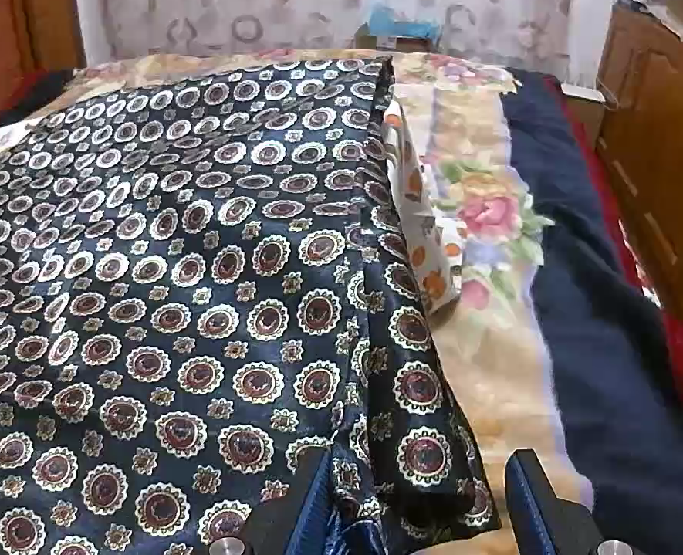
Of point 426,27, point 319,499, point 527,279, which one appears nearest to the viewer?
point 319,499

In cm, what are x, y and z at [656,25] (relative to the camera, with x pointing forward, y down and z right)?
(123.4, -94.8, 104.4)

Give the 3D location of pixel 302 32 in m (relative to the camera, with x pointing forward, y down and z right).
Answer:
(1.911, -1.091, -0.210)

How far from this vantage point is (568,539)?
0.069 meters

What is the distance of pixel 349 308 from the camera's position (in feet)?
0.498

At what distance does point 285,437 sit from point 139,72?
58.10 inches

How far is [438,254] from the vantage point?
471 millimetres

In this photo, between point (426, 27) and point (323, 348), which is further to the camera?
point (426, 27)

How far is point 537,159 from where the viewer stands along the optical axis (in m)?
0.824

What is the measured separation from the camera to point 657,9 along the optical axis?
123.6cm

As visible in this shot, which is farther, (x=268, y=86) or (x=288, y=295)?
(x=268, y=86)

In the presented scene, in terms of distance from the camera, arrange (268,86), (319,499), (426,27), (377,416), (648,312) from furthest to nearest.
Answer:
(426,27)
(648,312)
(268,86)
(377,416)
(319,499)

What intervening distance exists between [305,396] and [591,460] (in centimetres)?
35.5

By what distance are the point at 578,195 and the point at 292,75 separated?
629 mm

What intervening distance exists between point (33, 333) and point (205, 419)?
99 millimetres

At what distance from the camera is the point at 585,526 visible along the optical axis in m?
0.072

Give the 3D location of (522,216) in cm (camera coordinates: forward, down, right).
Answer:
(68.2, -9.8, 27.1)

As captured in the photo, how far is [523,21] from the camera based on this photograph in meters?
1.696

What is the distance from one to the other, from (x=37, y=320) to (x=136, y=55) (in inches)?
93.01

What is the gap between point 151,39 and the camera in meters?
1.977

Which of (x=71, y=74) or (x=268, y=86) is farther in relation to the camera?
(x=71, y=74)

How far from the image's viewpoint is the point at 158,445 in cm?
13.3

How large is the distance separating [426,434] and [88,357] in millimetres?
127
